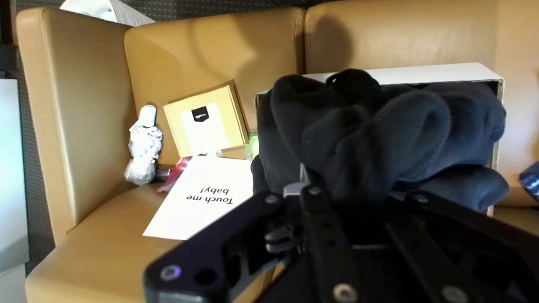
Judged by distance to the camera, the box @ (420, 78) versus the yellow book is closer.
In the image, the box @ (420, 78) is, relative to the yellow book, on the right.
